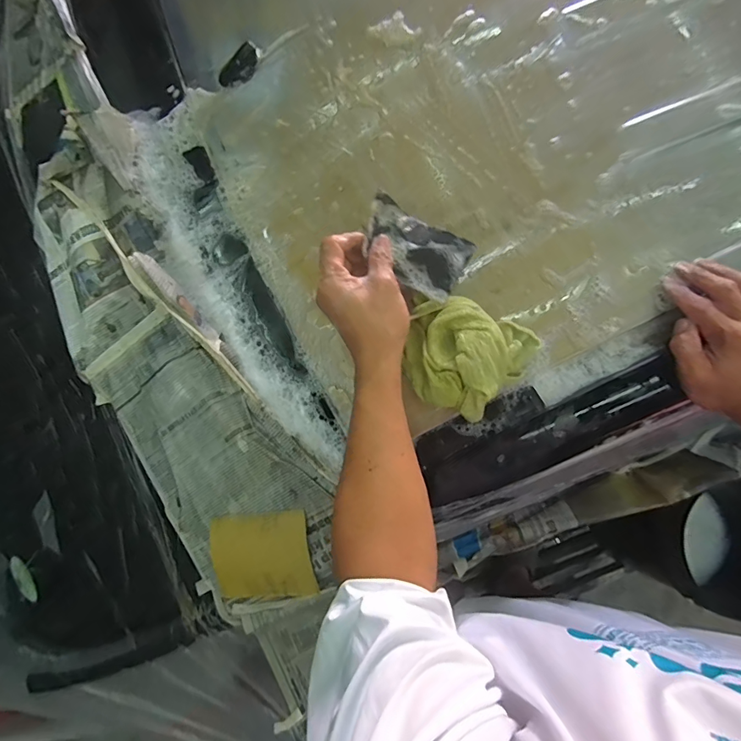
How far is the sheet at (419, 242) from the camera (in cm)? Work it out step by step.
Edge pixels: (368, 222), (462, 275)
Actual size ~ 10.5 cm
Size in pixels = sqrt((462 - 368)**2 + (275 - 222)**2) = 108 px
Focal length ~ 420 px
Distance from the camera = focal length * actual size / size in pixels = 420 * 10.5 / 108 = 40.8 cm
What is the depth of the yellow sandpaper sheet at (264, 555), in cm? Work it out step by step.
Edge pixels: (209, 554), (310, 554)
Actual size ~ 13.0 cm
Size in pixels = 310 - 209 = 101 px
Distance from the camera = focal length * actual size / size in pixels = 420 * 13.0 / 101 = 54.1 cm
